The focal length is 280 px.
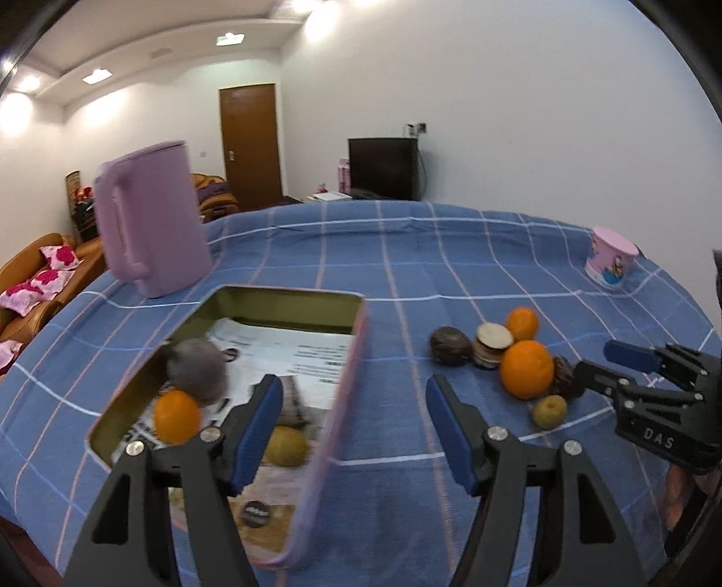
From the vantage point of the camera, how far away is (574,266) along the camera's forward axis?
0.38 meters

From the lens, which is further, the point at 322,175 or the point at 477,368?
the point at 322,175

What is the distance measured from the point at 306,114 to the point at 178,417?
11.647 feet

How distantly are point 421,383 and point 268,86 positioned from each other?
182.62 inches

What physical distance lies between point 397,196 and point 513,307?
1.55m

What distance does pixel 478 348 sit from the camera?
20.6cm

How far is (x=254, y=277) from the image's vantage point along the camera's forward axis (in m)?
0.35

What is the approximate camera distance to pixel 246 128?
323.2 centimetres

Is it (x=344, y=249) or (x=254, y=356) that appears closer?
(x=254, y=356)

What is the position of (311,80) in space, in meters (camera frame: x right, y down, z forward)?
(-0.475, -2.595, 2.318)

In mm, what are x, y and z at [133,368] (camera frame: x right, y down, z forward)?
(-217, 59, 204)

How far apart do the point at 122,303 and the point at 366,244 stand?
1.275ft

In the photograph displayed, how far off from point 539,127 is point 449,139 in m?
0.57

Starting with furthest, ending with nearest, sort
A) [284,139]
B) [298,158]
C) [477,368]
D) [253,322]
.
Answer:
[284,139], [298,158], [253,322], [477,368]

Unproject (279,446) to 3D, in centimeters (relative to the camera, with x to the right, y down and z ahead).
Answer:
(-4.1, 7.7, 13.6)

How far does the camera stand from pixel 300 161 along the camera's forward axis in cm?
325.9

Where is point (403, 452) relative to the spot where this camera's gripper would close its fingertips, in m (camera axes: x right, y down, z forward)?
(0.032, 0.055, 0.024)

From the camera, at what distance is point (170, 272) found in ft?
1.06

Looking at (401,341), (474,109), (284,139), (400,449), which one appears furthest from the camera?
(284,139)

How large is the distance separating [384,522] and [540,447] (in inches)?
3.88

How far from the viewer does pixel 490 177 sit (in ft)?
3.81

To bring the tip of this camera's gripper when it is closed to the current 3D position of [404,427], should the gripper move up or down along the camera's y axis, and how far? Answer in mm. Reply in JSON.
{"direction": "down", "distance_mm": 44}

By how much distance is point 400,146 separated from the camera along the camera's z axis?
4.769 feet

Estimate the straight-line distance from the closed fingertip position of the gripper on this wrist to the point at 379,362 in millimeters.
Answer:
96

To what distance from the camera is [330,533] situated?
0.11m

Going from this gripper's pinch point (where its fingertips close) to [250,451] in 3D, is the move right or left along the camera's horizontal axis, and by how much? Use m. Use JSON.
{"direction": "left", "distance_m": 0.032}

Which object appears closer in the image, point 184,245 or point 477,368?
point 477,368
